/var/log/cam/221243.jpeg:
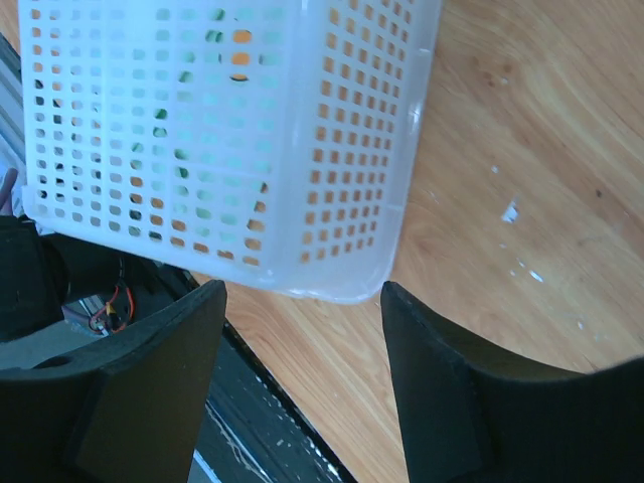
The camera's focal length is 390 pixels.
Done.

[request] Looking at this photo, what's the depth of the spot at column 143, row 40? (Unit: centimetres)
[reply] 19.2 centimeters
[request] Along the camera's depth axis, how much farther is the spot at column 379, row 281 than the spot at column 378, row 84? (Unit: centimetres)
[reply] 5.4 centimeters
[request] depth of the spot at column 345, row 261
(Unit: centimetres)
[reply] 24.3 centimeters
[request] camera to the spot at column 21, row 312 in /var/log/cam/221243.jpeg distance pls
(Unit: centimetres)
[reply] 26.3 centimeters
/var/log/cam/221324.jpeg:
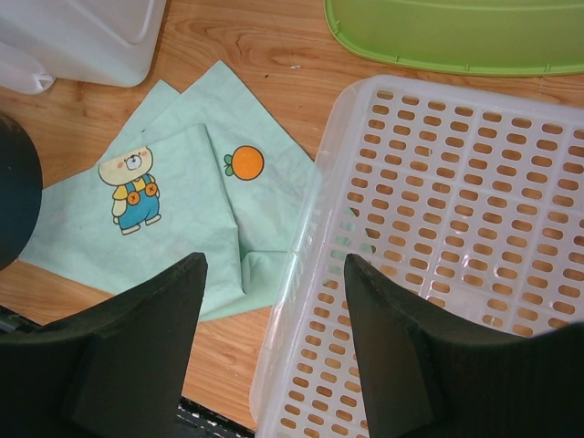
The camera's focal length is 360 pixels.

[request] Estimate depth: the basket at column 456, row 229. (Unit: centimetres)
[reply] 20.9 centimeters
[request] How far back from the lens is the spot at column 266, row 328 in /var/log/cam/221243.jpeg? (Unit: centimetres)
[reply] 32.6 centimeters
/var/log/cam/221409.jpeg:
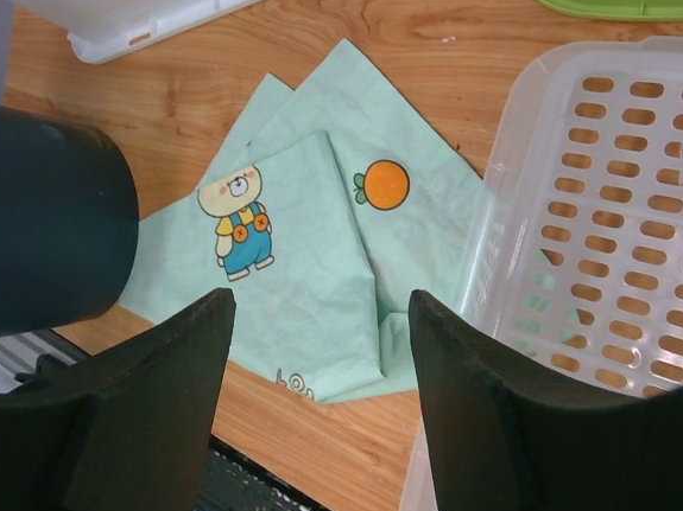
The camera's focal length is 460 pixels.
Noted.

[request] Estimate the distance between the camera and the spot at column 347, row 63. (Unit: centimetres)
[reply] 33.5 centimeters
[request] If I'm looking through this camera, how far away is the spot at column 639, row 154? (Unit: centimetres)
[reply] 16.3 centimeters
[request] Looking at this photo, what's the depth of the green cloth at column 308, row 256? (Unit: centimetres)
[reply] 34.9 centimeters
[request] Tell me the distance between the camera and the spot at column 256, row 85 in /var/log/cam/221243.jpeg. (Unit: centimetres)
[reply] 17.5 centimeters
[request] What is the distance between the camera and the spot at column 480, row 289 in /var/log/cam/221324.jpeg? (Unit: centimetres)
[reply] 20.4 centimeters
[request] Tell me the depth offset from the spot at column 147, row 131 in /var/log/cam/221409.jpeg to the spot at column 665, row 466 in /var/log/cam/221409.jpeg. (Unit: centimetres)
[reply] -40.6 centimeters
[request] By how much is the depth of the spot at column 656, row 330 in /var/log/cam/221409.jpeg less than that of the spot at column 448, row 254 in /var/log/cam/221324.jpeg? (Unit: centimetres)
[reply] 4.5 centimeters
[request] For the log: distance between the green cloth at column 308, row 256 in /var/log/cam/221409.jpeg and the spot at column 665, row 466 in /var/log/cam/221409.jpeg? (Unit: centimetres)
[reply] 31.3 centimeters
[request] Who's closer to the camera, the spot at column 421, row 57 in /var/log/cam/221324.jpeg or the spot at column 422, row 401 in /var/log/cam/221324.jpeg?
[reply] the spot at column 422, row 401 in /var/log/cam/221324.jpeg
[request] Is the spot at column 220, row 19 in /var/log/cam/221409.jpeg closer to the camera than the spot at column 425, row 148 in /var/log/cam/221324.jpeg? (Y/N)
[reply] N
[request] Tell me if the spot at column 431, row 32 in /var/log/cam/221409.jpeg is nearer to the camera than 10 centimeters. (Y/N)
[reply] N
